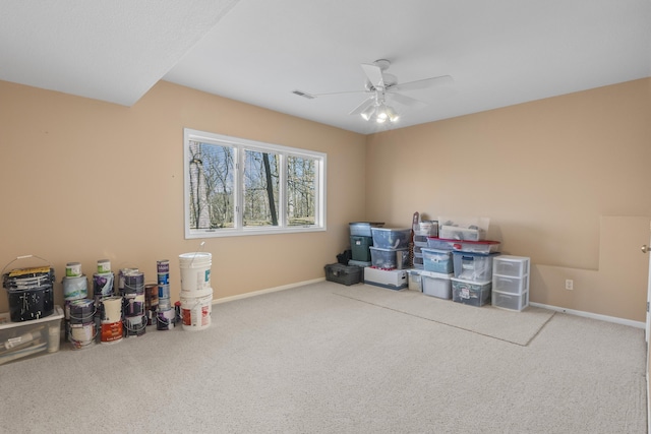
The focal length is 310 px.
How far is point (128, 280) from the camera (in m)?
3.073
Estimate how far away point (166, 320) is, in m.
3.172
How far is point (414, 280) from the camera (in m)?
4.758
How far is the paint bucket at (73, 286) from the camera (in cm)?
282.4
